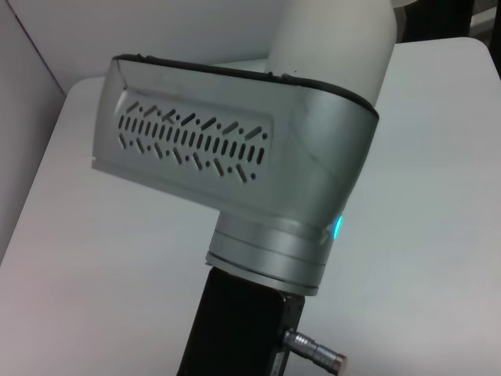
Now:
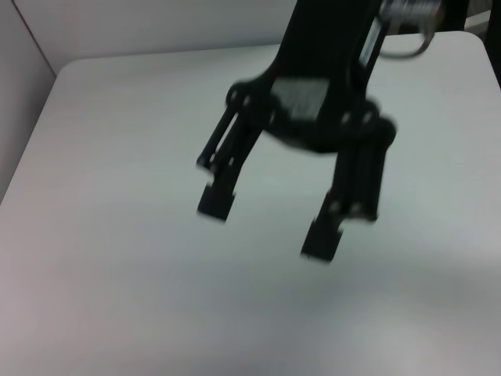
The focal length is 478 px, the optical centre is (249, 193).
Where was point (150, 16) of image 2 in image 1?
[156, 34]
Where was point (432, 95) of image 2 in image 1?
[438, 104]
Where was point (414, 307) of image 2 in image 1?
[426, 321]
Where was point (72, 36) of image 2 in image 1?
[80, 55]
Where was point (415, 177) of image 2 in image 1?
[423, 188]
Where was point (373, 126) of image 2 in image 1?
moved
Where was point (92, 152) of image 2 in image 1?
[102, 171]
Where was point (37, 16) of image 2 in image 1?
[45, 37]
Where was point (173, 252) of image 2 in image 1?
[184, 270]
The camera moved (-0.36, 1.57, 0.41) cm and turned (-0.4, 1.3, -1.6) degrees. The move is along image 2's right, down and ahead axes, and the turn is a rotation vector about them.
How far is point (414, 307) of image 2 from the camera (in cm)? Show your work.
In image 1: (426, 321)
Lens distortion: small
With the camera's turn undone = (426, 321) rotated by (0.4, -1.3, 1.6) degrees = (410, 321)
Parallax in y = 321 − 307 = 14 px
Pixels from centre = 321 − 193 = 128 px
Depth = (focal length × move down − pixels from centre × move ahead) / parallax = (478 × 1.57 − 128 × 0.41) / 14 = (750.46 − 52.48) / 14 = 697.98 / 14 = 49.9 cm
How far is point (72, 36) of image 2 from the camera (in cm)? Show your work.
In image 1: (80, 55)
Lens distortion: small
With the camera's turn undone = (80, 55) rotated by (0.4, -1.3, 1.6) degrees = (71, 45)
Parallax in y = 45 − 36 = 9 px, too small to triangulate
Depth ≈ 81.9 cm
